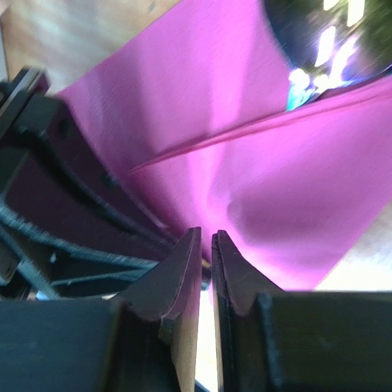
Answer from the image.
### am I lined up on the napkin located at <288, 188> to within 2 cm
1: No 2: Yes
1

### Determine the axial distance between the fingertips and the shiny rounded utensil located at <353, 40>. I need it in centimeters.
1.0 cm

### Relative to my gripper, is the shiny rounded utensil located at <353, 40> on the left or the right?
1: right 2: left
1

